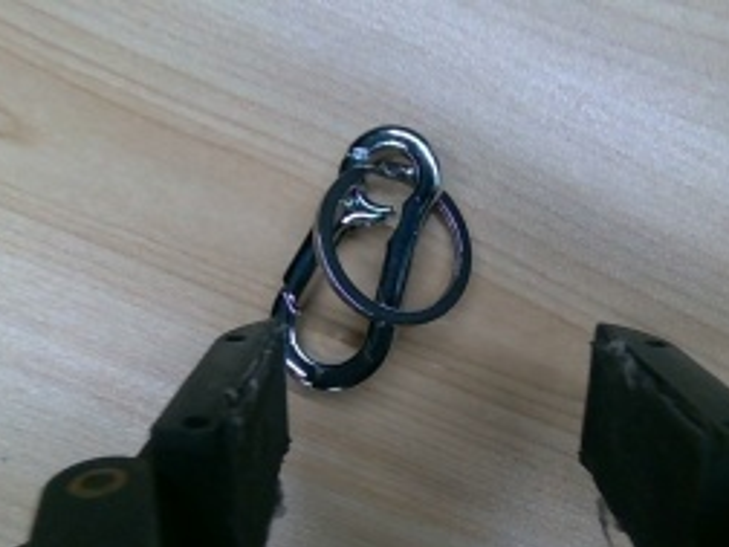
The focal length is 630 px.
> Is the width of the small metal carabiner clip at pixel (389, 154) above 0.07 m? (Y/N)
N
> Determine the length of the small metal carabiner clip at pixel (389, 154). [meters]
0.047
> How far from the camera would you say the small metal carabiner clip at pixel (389, 154) is? [meters]
0.115
